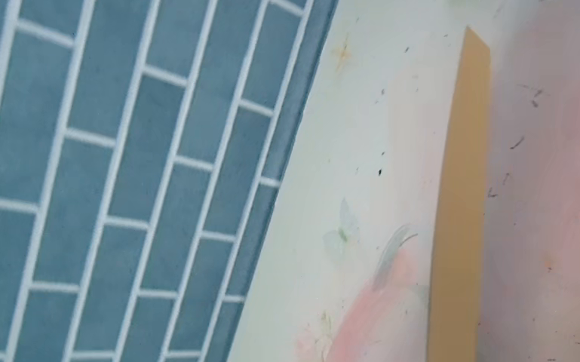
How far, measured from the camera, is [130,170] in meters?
0.488

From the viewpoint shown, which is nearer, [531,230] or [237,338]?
[531,230]

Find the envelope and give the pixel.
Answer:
[458,252]

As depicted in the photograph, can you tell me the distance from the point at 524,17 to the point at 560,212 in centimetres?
11.5

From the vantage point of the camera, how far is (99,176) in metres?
0.481

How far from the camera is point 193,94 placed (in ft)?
1.610

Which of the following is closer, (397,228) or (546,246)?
(546,246)

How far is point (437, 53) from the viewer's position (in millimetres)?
347

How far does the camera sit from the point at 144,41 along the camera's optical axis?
465 millimetres

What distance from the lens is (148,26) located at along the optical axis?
1.516 ft

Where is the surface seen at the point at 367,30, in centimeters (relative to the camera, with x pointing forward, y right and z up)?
(42.6, 6.6, 11.3)

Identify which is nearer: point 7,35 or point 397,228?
point 397,228

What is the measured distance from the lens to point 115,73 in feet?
1.518

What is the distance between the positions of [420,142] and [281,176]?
227 millimetres

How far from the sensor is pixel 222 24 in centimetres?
48.4

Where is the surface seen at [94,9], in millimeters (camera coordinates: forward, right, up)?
(445, -136, 117)

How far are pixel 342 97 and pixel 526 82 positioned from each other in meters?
0.189

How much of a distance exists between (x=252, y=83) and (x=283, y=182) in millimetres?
90
